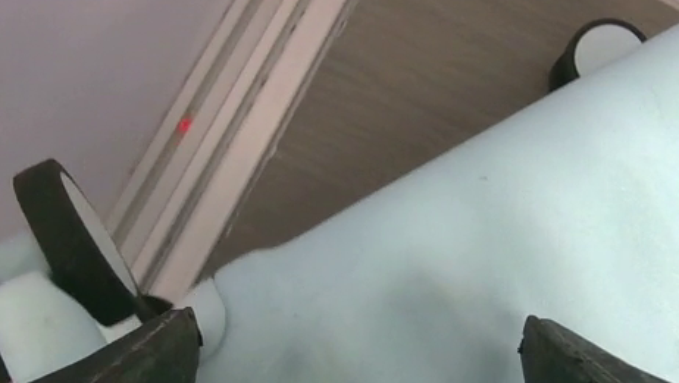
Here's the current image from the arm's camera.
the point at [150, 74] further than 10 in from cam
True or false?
True.
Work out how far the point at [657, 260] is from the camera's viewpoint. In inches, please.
6.3
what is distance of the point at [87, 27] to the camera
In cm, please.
30.0
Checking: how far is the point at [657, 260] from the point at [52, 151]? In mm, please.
276
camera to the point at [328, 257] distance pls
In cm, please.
16.1
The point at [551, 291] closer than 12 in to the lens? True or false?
True.
